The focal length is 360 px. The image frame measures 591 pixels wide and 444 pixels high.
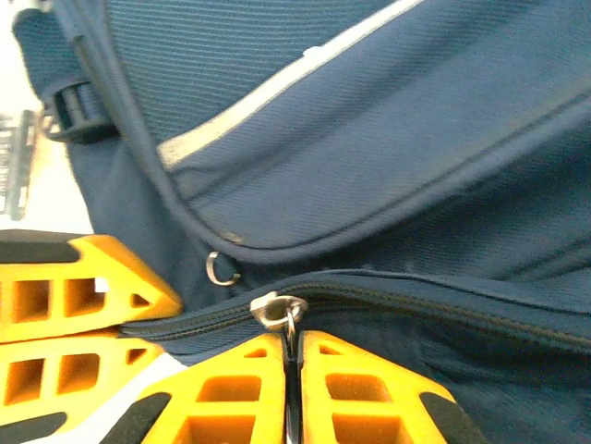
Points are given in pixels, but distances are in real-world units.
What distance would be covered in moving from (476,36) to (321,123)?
0.147 ft

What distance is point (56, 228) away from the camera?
0.823 feet

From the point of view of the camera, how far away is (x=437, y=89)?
9.4 centimetres

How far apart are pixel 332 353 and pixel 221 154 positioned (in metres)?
0.065

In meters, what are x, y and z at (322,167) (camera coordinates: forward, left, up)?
(0.103, -0.008, 0.015)

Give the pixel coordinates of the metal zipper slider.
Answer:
(275, 310)

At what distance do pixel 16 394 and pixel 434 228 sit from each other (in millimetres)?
120

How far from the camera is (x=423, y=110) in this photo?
0.311ft

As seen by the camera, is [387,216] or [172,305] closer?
[387,216]

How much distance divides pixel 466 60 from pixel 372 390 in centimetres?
8.3

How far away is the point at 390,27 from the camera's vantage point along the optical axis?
9.6 cm

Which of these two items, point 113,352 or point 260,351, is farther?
point 113,352

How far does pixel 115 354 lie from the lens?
105 millimetres

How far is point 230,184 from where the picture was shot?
113 mm

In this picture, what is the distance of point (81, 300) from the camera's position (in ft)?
0.354

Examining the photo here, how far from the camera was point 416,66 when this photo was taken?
0.095 meters

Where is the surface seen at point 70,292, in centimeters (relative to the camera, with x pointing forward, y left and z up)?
(10.2, 6.3, -2.1)
